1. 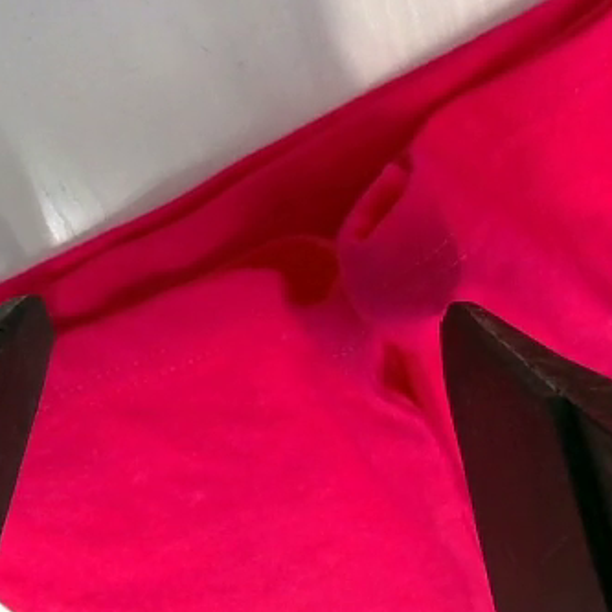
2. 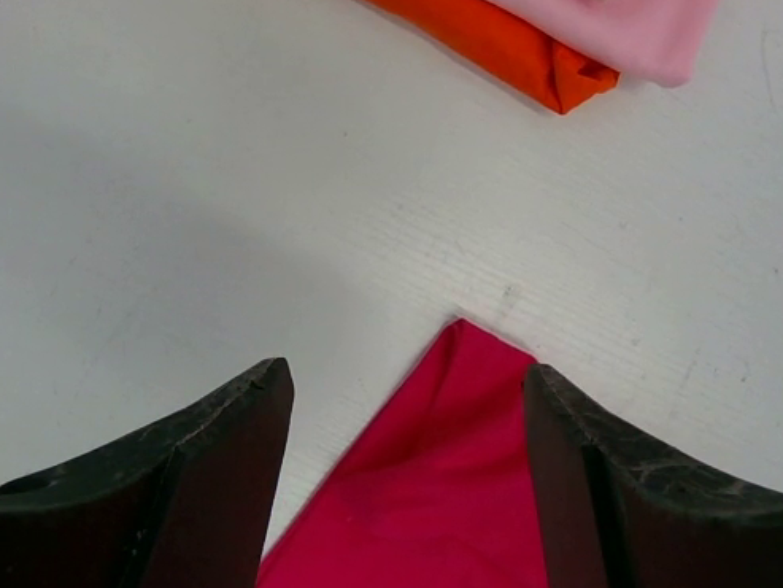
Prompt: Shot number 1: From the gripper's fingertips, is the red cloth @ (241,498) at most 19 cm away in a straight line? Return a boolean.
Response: True

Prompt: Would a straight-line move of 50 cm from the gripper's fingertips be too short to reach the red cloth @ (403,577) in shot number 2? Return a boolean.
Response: False

